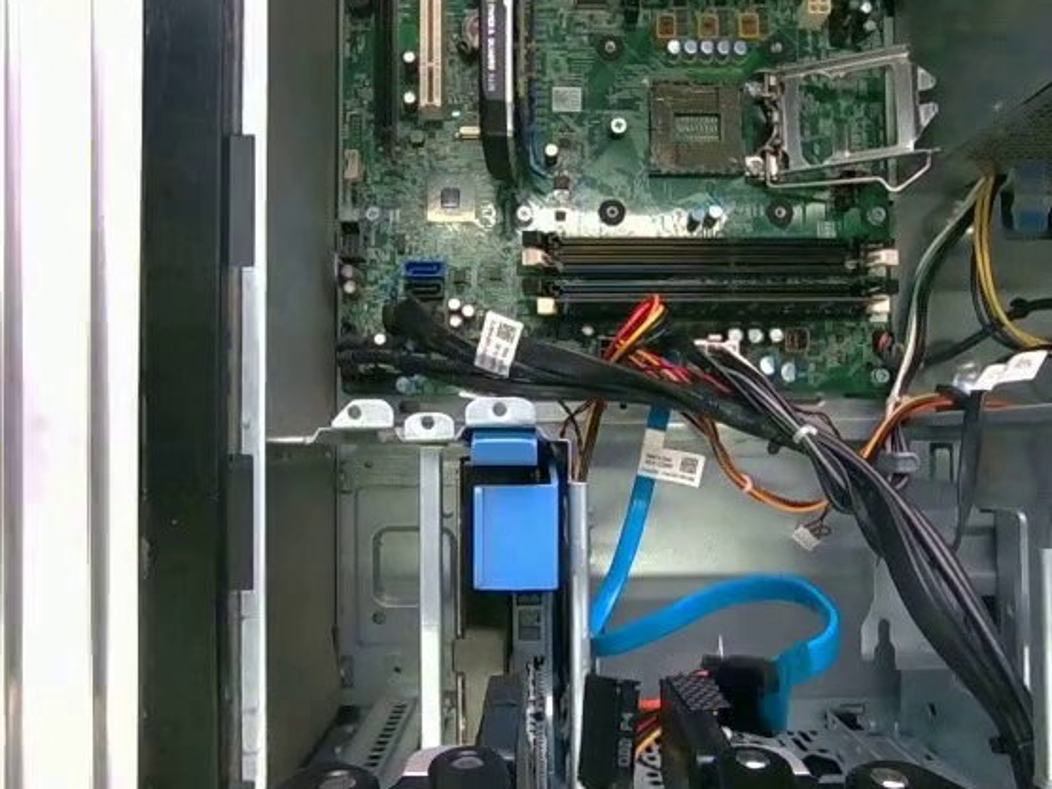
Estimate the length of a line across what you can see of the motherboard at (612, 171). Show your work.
Actual size ≈ 23.9 cm
Edge pixels: (340, 167), (888, 177)
Size in the image = √((888 - 340)² + (177 - 167)²) = 548 px
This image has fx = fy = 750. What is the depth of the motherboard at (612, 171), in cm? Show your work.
Distance from the camera = focal length × actual size / size in the image = 750 × 23.9 / 548 = 32.7 cm
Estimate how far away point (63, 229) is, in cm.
34.7
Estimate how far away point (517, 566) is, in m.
0.19
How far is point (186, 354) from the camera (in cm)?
17.1
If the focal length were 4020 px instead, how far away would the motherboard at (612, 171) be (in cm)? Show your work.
Distance from the camera = focal length × actual size / size in the image = 4020 × 23.9 / 548 = 175.3 cm
